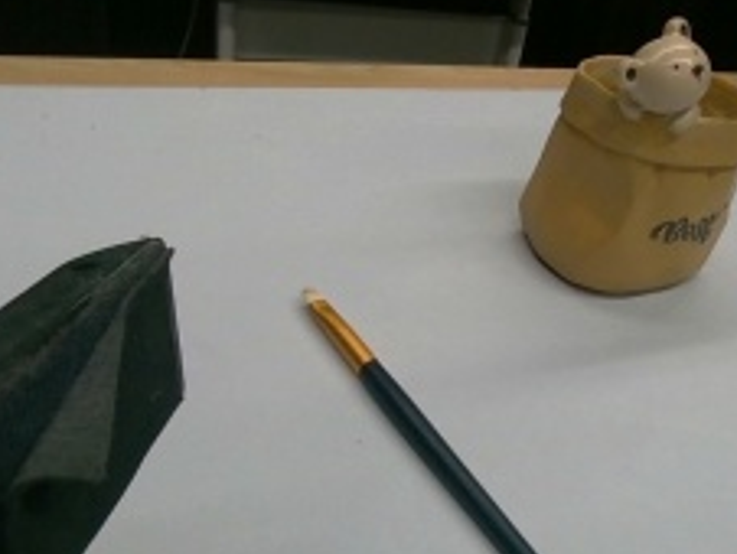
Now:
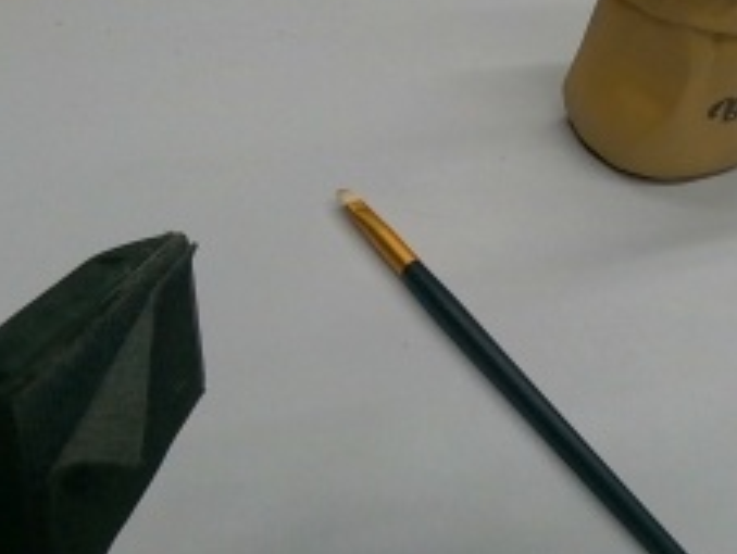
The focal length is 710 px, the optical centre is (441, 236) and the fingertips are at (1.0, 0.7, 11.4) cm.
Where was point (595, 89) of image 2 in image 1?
[548, 207]
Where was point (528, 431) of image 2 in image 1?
[474, 532]
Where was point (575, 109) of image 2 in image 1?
[530, 223]
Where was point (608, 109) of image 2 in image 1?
[560, 225]
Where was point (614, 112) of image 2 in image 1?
[565, 229]
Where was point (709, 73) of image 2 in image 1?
[651, 198]
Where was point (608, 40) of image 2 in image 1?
[560, 164]
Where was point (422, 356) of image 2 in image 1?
[374, 454]
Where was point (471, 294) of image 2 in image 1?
[424, 396]
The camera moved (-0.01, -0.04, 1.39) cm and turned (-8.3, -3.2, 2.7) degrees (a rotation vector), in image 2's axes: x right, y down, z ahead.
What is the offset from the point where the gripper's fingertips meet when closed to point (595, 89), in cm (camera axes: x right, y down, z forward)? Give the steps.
Same point in image 1: (548, 207)
Lens distortion: small
With the camera's turn undone = (548, 207) rotated by (8.3, 3.2, -2.7) degrees = (587, 96)
Parallax in x = 587 - 595 = -8 px, too small to triangulate
Depth by eye ≈ 26.2 cm
Right of the camera = (x - centre x) * depth / focal length = (595 - 441) * 26.2 / 710 = 5.7 cm
Down from the camera = (y - centre y) * depth / focal length = (89 - 236) * 26.2 / 710 = -5.4 cm
From the fingertips = (right, down, depth) - fingertips = (5.7, -5.4, 26.2) - (1.0, 0.7, 11.4) = (4.7, -6.1, 14.8) cm
Between the fingers? no
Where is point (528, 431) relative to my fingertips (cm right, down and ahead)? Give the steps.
Same point in image 1: (474, 532)
Lens distortion: small
With the camera's turn undone = (474, 532) rotated by (8.3, 3.2, -2.7) degrees = (522, 416)
Parallax in y = 416 - 431 = -15 px
Pixels from centre = 416 - 236 = 180 px
Depth = (focal length * move down - pixels from centre * move ahead) / parallax = (710 * (-0.04) - 180 * 1.39) / (-15) = (-28.4 - 250.2) / (-15) = -278.6 / (-15) = 18.6 cm
Right of the camera = (x - centre x) * depth / focal length = (528 - 441) * 18.6 / 710 = 2.3 cm
Down from the camera = (y - centre y) * depth / focal length = (431 - 236) * 18.6 / 710 = 5.1 cm
From the fingertips = (right, down, depth) - fingertips = (2.3, 5.1, 18.6) - (1.0, 0.7, 11.4) = (1.3, 4.4, 7.2) cm
Between the fingers? no
